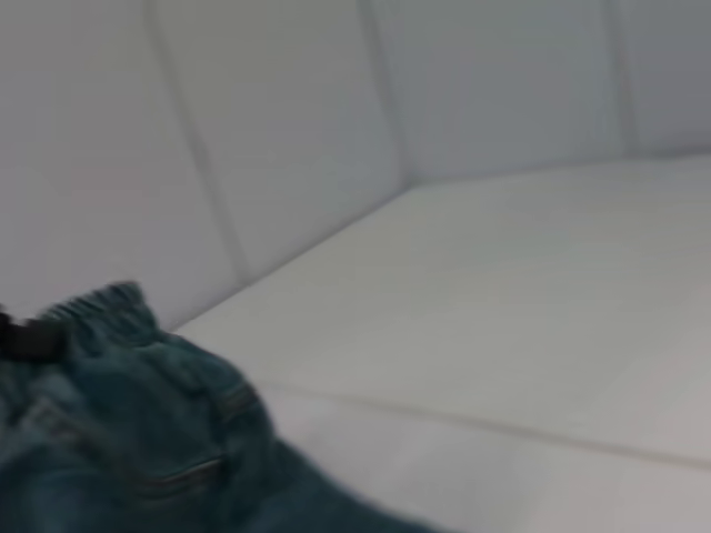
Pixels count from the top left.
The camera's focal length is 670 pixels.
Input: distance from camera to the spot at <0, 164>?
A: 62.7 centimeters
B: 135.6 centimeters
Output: A: 62.7 centimeters
